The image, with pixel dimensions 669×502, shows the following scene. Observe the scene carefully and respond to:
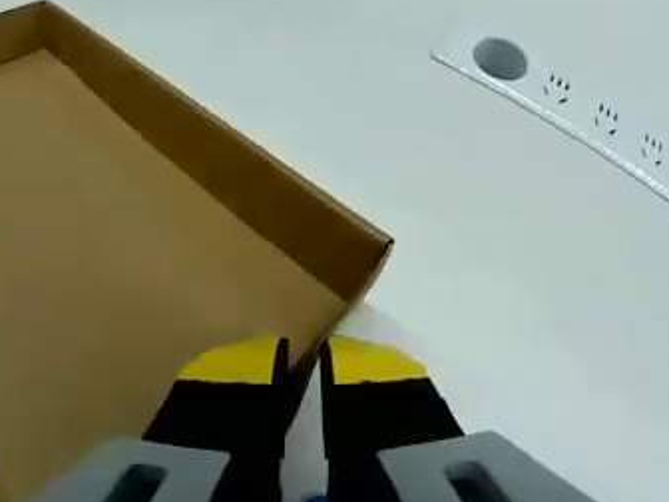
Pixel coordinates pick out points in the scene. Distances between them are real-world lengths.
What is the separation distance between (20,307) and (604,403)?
277mm

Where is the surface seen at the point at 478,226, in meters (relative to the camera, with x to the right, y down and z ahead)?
(0.076, -0.011, 0.214)

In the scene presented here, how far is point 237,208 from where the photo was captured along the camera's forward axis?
0.190 meters

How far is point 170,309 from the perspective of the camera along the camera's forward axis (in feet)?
0.533

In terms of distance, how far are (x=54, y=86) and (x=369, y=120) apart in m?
0.210

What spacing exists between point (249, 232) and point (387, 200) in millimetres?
75

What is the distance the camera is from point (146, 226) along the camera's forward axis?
18.1 cm

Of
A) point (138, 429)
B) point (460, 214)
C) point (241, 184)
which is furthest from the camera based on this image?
point (460, 214)

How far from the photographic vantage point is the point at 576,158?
22.5 centimetres

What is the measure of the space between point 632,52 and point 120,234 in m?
0.385

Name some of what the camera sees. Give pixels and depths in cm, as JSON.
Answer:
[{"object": "socket strip", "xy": [602, 132], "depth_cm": 23.0}]

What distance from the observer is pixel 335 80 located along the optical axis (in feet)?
0.817

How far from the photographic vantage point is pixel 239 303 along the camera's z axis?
0.171 metres

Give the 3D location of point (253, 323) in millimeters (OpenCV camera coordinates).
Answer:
(-32, 30, 167)

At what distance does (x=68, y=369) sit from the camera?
13.5 centimetres

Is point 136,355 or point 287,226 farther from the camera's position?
point 287,226

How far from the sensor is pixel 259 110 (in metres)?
0.243

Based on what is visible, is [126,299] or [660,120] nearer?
[126,299]
